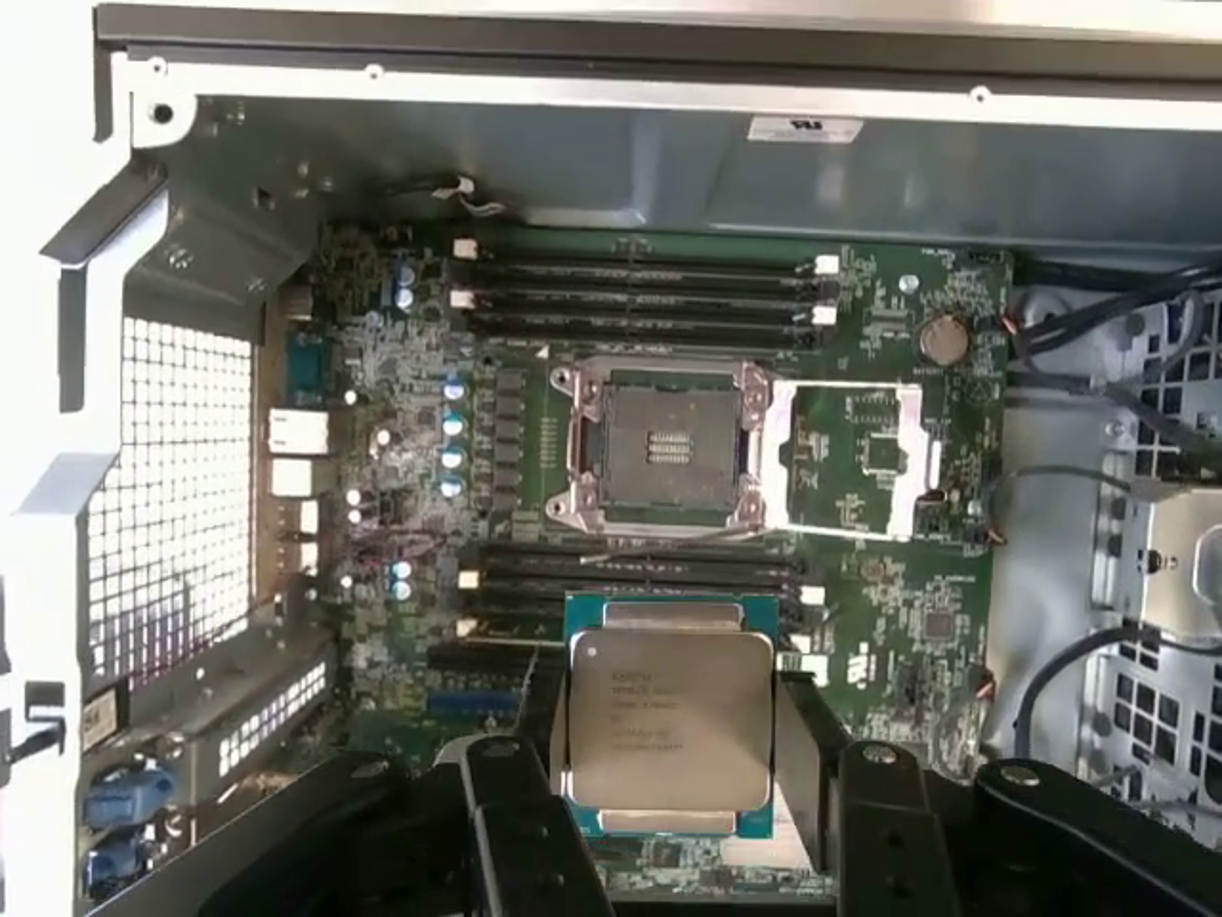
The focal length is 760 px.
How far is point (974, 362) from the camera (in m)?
0.322
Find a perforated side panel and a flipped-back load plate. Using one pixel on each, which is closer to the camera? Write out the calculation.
Perforated side panel: at (182, 480), depth ≈ 24.6 cm
Flipped-back load plate: at (854, 457), depth ≈ 32.5 cm
Comparison: 24.6 < 32.5
Closer to the camera: perforated side panel
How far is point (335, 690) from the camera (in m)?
0.331
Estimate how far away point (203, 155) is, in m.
0.198
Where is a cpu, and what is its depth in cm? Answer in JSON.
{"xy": [673, 719], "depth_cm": 15.9}
